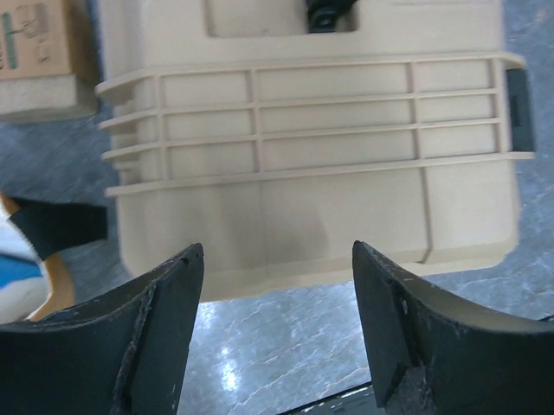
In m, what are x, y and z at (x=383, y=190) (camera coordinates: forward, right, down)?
(0.178, 0.053, -0.009)

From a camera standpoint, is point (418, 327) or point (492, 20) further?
point (492, 20)

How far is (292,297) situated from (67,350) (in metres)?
0.349

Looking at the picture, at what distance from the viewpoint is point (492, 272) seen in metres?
0.417

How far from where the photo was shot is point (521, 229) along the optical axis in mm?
421

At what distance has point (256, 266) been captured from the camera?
0.576 feet

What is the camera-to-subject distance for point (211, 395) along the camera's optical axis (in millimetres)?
381

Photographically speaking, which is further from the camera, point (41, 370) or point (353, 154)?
point (353, 154)

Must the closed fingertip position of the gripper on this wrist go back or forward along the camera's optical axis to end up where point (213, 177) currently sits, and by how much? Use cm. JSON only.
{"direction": "forward", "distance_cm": 2.0}

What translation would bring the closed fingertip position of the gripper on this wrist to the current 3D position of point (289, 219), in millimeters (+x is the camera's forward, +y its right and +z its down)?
(25, 6, -14)

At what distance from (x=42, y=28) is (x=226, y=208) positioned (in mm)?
295

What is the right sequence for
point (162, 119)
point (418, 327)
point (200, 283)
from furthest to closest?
1. point (162, 119)
2. point (200, 283)
3. point (418, 327)

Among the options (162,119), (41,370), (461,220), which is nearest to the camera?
(41,370)

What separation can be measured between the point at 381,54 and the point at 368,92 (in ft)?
0.071

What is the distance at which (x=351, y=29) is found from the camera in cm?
18.1

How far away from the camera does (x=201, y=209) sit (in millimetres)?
171

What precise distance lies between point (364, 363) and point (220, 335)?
174 millimetres

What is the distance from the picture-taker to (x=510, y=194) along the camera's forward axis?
190 millimetres

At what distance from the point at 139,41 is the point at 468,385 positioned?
187 mm

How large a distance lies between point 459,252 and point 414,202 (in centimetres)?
4.2

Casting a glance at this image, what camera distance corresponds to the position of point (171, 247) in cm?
17.0

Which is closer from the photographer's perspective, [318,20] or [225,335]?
[318,20]

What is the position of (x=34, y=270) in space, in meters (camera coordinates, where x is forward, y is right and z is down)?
(0.266, -0.197, 0.049)

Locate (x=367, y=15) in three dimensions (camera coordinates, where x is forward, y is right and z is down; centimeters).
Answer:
(17.6, 4.5, -10.1)

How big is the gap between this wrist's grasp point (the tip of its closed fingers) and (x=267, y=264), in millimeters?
29

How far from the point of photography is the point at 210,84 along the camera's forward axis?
16.8 centimetres

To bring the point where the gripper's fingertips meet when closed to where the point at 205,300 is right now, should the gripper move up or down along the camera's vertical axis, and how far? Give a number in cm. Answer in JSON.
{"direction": "down", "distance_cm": 2.9}
